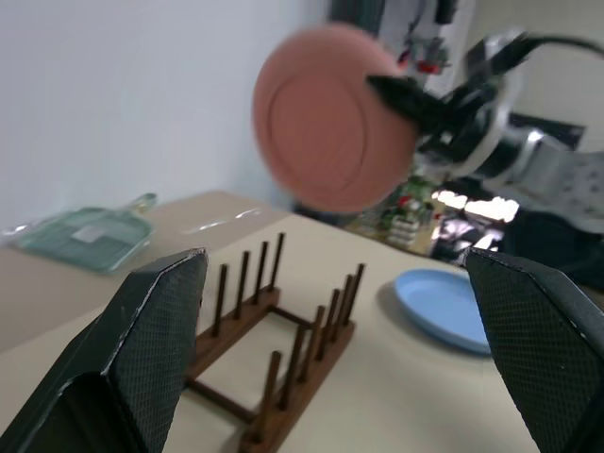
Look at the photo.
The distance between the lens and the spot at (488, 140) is 30.4 cm.
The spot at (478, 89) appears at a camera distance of 29.7 cm.
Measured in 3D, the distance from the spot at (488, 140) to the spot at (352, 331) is 25.3 cm.
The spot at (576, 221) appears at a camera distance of 34.1 cm.
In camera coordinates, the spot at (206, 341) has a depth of 36.4 cm.
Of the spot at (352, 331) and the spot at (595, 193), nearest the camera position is the spot at (595, 193).
